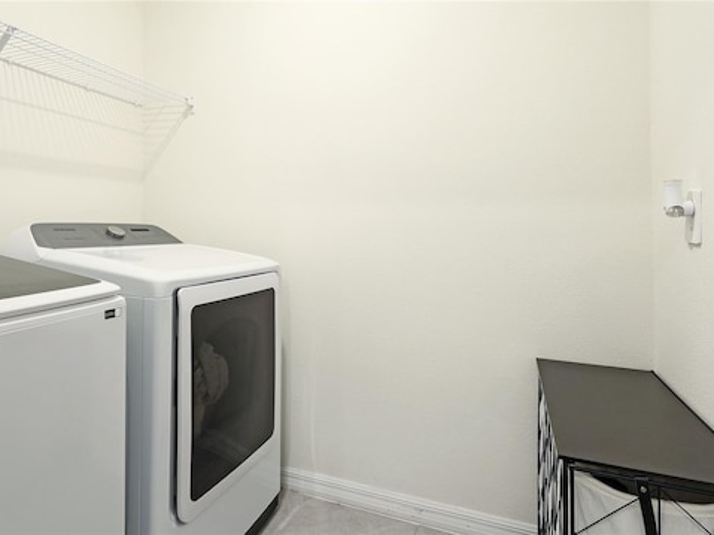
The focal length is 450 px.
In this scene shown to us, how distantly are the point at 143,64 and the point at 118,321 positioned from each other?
5.73 feet

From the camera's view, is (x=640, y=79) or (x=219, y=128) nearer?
(x=640, y=79)

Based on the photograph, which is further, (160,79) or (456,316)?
(160,79)

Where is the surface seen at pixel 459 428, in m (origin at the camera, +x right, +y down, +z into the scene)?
(0.39, 0.62, 1.80)

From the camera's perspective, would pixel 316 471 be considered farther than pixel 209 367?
Yes

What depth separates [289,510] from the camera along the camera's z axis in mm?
1881

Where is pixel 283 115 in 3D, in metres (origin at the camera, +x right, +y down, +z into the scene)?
(-0.33, -0.67, 1.99)

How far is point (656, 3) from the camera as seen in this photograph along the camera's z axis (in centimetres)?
148

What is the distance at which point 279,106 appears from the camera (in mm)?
1998

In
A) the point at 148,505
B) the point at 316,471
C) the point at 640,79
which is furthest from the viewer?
the point at 316,471

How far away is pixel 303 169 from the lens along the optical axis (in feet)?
6.46

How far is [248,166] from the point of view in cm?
206

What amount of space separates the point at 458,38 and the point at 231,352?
1425mm

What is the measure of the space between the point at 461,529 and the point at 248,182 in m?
1.69

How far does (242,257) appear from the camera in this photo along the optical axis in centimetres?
168

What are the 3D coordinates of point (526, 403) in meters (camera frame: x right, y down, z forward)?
(0.61, 0.49, 1.72)

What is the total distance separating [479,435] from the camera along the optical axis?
1.78 m

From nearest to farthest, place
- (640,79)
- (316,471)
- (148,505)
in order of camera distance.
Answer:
(148,505) < (640,79) < (316,471)

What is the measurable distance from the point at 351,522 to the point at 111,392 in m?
1.22

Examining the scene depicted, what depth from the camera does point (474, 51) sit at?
174 cm

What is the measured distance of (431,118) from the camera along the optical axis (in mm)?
1798

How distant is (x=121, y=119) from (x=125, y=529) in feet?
5.91

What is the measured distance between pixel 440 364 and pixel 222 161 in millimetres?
1336
